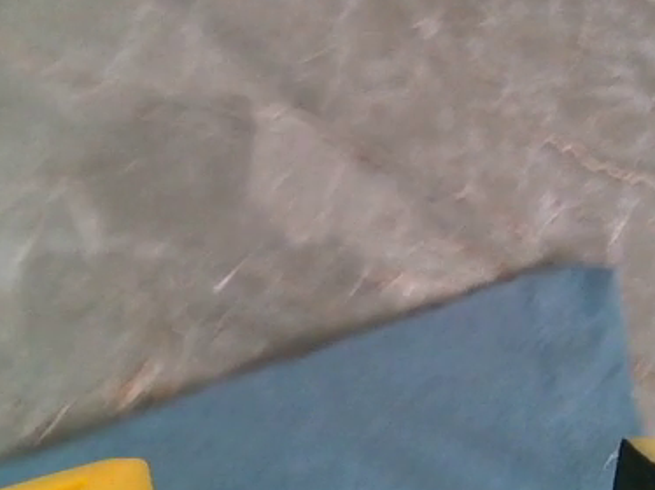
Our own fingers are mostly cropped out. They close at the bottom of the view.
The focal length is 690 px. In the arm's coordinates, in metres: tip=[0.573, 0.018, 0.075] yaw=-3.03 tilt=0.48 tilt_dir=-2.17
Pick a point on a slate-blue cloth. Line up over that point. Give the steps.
Slate-blue cloth: at (403, 482)
Where the gripper would land: (301, 365)
Error right in the picture ≈ 0.022 m
Error up in the picture ≈ -0.030 m
Picture right, in the arm's axes = (cos(yaw), sin(yaw)) = (cos(-3.03), sin(-3.03)) = (-0.994, -0.111)
Picture up, in the arm's axes = (-sin(yaw), cos(yaw)) = (0.111, -0.994)
Move = error right · picture right + error up · picture up = 0.022 · (-0.994, -0.111) + (-0.030) · (0.111, -0.994) = (-0.025, 0.027) m
Target = tip + move = (0.573, 0.018) + (-0.025, 0.027) = (0.548, 0.045) m
Distance to move = √((-0.025)² + 0.027²) = 0.037 m
Lined up before moving (within 0.02 m)? 0.037 ≥ 0.02, so no
